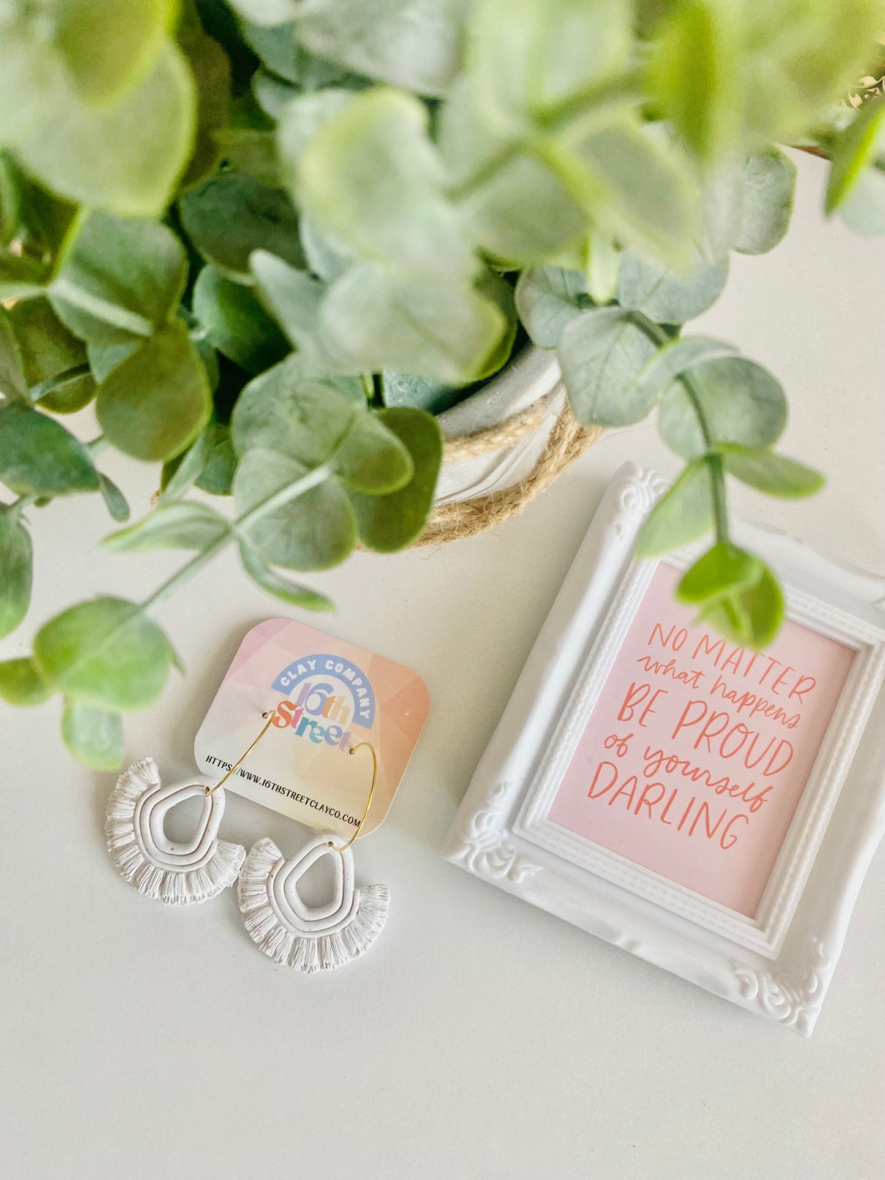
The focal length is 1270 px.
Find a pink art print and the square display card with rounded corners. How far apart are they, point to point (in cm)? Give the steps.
Pink art print: pixel (701, 747), depth ≈ 39.4 cm
Square display card with rounded corners: pixel (314, 725), depth ≈ 40.4 cm
Gap in the image plane ≈ 12.1 cm
Depth gap = 40.4 − 39.4 = 1.0 cm
Straight-line distance = √(gap in the image plane² + depth gap²) = √(12.1² + 1.0²) = 12.1 cm
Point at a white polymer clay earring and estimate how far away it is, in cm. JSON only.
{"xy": [305, 921], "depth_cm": 39.5}
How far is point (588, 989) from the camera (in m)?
0.397
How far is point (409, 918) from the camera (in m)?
0.400
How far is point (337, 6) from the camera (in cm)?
18.3
